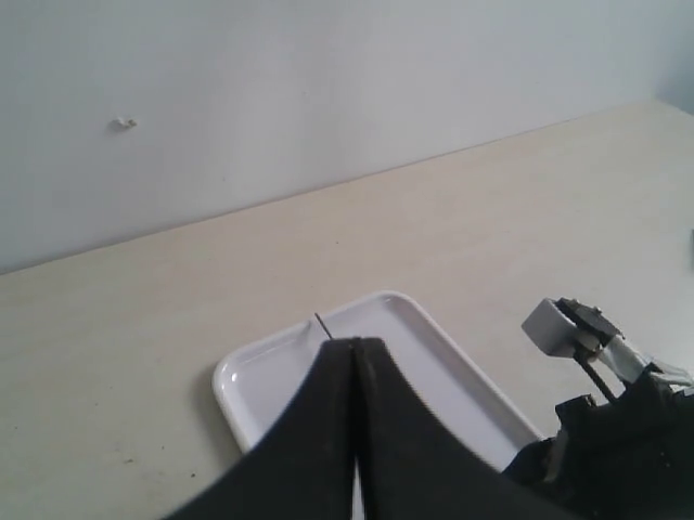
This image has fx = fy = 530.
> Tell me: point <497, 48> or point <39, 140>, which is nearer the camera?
Point <39, 140>
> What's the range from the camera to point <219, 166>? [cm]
Around 54.3 cm
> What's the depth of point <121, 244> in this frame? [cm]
Around 53.6 cm
